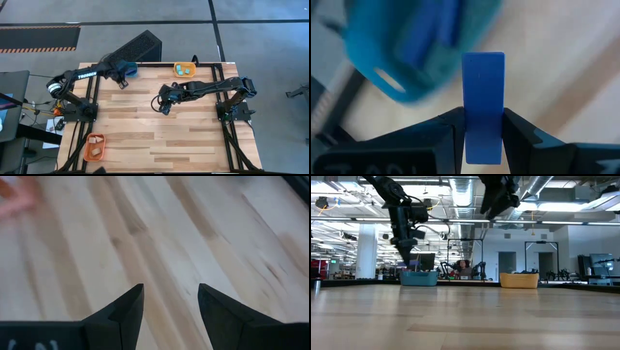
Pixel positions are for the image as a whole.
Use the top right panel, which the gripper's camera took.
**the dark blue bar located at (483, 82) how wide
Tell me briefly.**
Edge to edge, the dark blue bar located at (483, 82) spans 24 mm.

